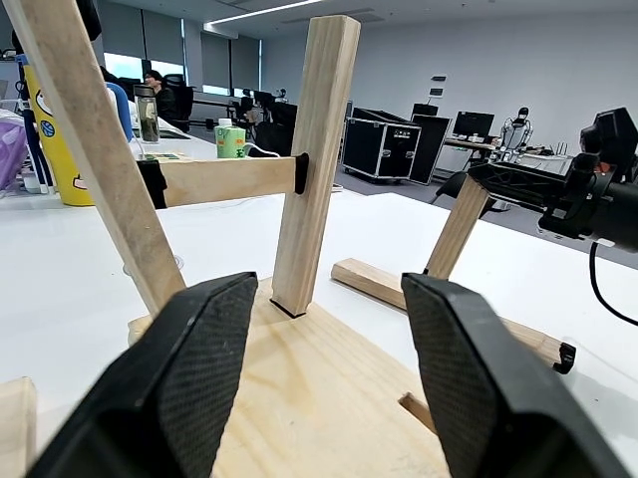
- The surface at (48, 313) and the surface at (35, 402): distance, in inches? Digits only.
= 4.3
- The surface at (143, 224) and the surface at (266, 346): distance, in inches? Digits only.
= 4.5
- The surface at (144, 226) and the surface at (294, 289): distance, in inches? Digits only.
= 4.9
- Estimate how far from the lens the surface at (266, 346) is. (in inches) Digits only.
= 8.5
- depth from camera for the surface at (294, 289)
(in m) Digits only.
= 0.250
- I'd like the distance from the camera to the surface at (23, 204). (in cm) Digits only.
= 46.7
